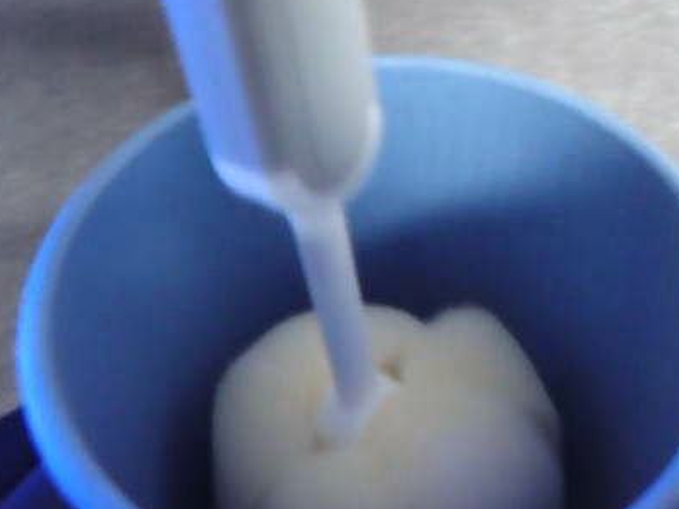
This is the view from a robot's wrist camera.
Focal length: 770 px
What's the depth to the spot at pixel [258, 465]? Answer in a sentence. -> The range from the camera to the spot at pixel [258, 465] is 10.1 centimeters.
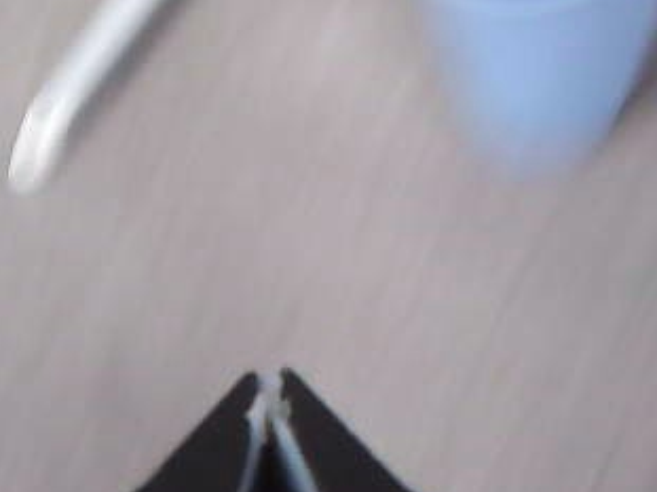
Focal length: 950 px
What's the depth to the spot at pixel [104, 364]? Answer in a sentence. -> The range from the camera to the spot at pixel [104, 364] is 35.3 centimeters.
